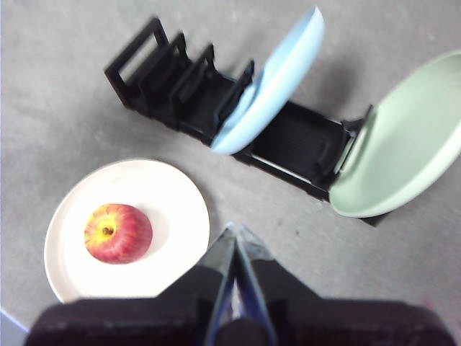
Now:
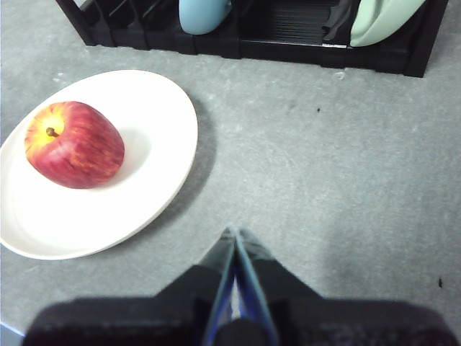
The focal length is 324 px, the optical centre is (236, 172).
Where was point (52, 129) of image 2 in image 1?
[106, 229]
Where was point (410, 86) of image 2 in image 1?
[364, 232]
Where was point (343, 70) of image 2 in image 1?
[321, 202]
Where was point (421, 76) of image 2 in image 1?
[374, 225]
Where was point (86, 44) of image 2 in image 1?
[125, 106]
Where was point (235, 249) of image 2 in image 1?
on the gripper
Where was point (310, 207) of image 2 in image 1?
hidden
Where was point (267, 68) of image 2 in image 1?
[268, 182]
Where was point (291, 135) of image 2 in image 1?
[274, 250]
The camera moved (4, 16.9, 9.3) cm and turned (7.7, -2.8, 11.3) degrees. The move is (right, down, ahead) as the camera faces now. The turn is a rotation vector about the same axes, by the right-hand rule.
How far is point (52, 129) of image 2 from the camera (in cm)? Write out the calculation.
Match in image 1: (106, 229)
Lens distortion: small
With the camera's turn undone = (106, 229) rotated by (-7.7, 2.8, -11.3) degrees = (138, 297)
Parallax in y = 297 - 129 = 168 px
Pixels from centre = 297 - 172 = 125 px
Depth = (focal length · move down - pixels from centre · move ahead) / parallax = (324 · 16.9 - 125 · 9.3) / 168 = (5475.6 - 1162.5) / 168 = 4313.1 / 168 = 25.7 cm
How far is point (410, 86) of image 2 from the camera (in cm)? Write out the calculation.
Match in image 1: (364, 232)
Lens distortion: small
With the camera's turn undone = (364, 232) rotated by (-7.7, 2.8, -11.3) degrees = (401, 250)
Parallax in y = 250 - 86 = 164 px
Pixels from centre = 250 - 172 = 78 px
Depth = (focal length · move down - pixels from centre · move ahead) / parallax = (324 · 16.9 - 78 · 9.3) / 164 = (5475.6 - 725.4) / 164 = 4750.2 / 164 = 29.0 cm
